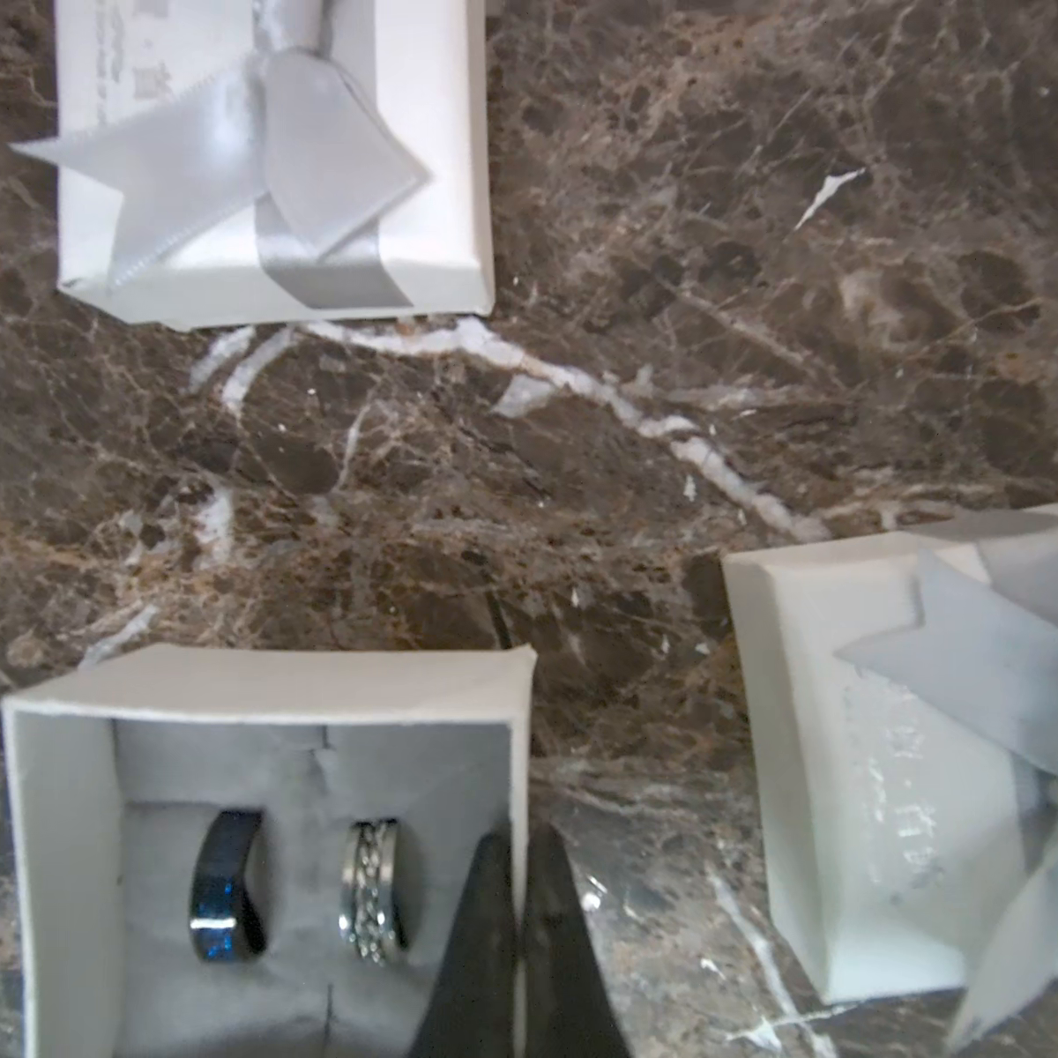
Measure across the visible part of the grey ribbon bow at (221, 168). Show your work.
Actual size: about 4.4 cm
Edges: (115, 232), (356, 89)
Size in the image = sqrt((356 - 115)^2 + (232 - 89)^2) = 280 px
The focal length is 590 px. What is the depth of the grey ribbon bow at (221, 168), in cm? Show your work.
Depth = focal length * actual size / size in the image = 590 * 4.4 / 280 = 9.3 cm
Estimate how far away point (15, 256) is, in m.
0.138
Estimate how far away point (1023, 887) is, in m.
0.100
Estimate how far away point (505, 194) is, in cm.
13.3
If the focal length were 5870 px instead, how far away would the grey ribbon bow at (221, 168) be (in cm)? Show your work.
Depth = focal length * actual size / size in the image = 5870 * 4.4 / 280 = 92.2 cm
